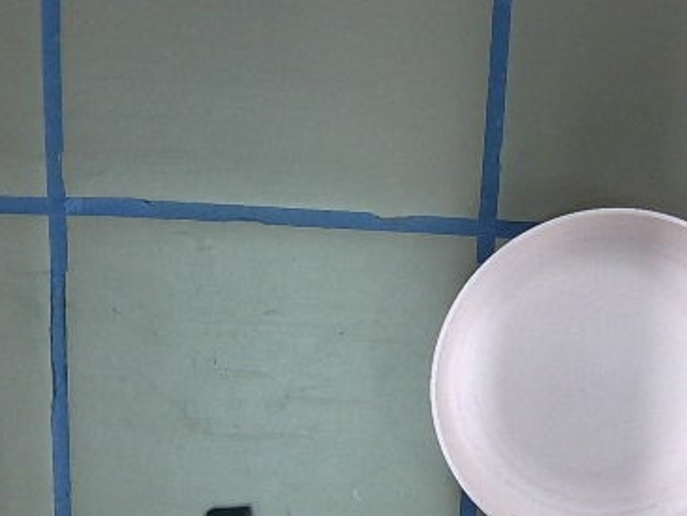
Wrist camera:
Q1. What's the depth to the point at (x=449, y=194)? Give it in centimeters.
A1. Around 48.8 cm.

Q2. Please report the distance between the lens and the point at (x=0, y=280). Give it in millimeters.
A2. Around 524 mm.

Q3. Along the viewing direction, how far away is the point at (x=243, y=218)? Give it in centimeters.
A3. Around 50.4 cm.

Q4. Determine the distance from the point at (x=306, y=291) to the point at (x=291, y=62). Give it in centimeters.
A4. Around 12.6 cm.

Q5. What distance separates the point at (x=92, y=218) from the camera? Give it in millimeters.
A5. Around 514 mm.

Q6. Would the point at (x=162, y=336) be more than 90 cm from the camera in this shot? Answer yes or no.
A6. No.

